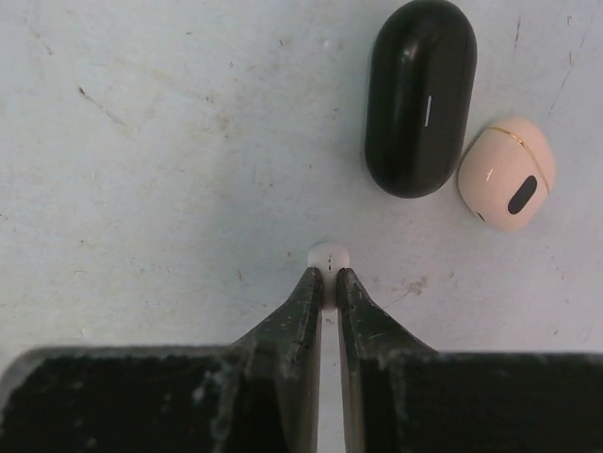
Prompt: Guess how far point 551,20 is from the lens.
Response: 177 millimeters

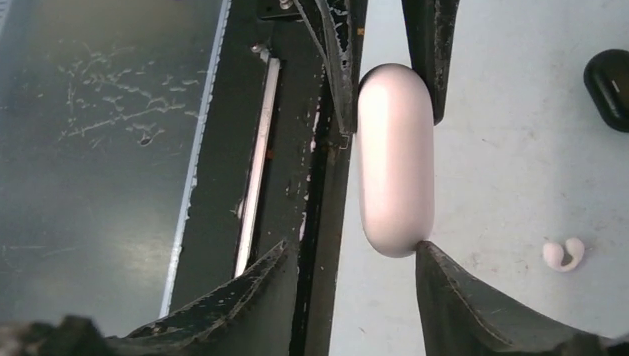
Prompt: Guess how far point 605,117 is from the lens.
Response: 298 millimeters

